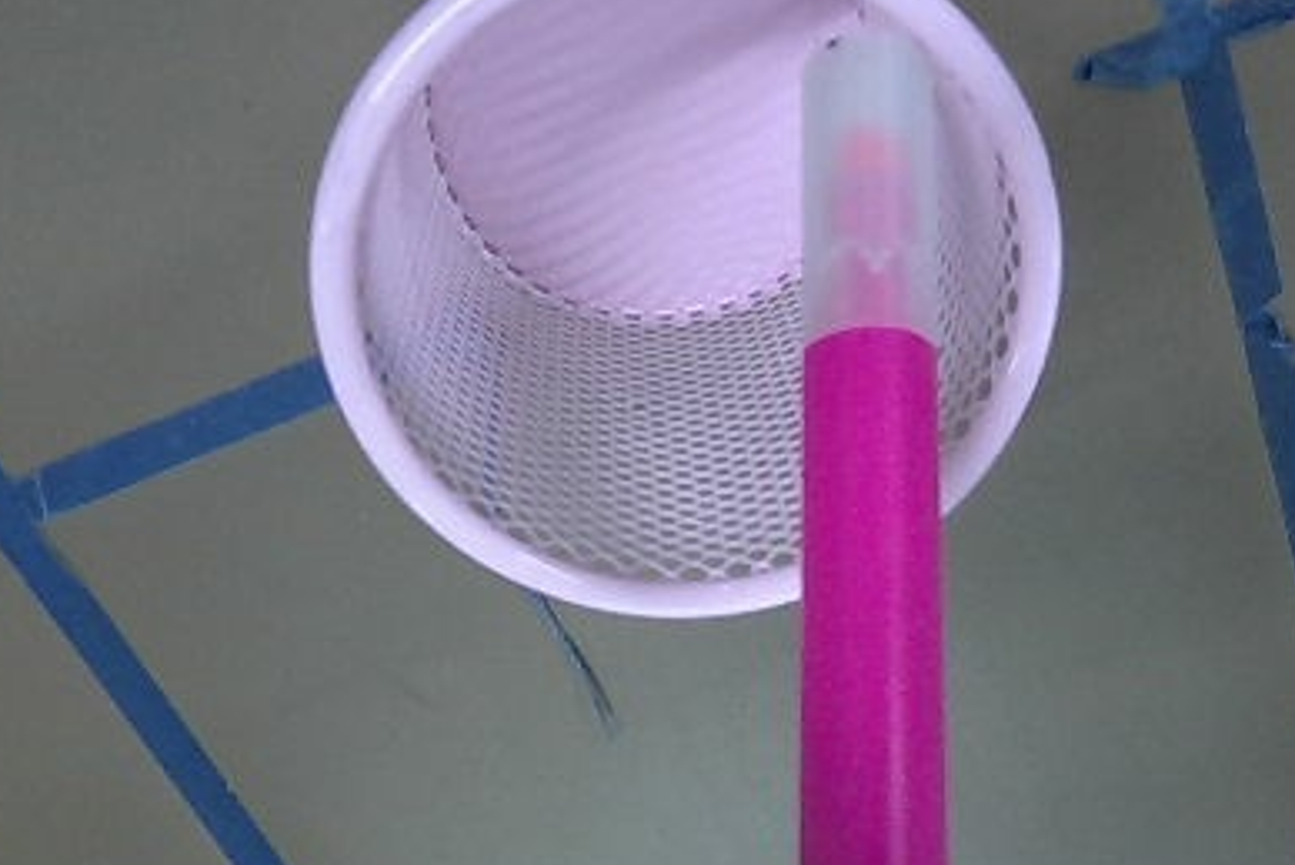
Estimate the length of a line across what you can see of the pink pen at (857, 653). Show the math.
Real size ≈ 1.4 cm
Endpoints: (801, 654), (938, 652)
Size in pixels = √((938 - 801)² + (654 - 652)²) = 137 px
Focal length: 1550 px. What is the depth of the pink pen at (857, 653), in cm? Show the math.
Distance = focal length · real size / size in pixels = 1550 · 1.4 / 137 = 15.8 cm
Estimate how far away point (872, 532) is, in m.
0.163
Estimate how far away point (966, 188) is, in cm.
19.9
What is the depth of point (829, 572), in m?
0.164
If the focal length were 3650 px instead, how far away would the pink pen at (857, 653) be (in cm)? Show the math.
Distance = focal length · real size / size in pixels = 3650 · 1.4 / 137 = 37.3 cm
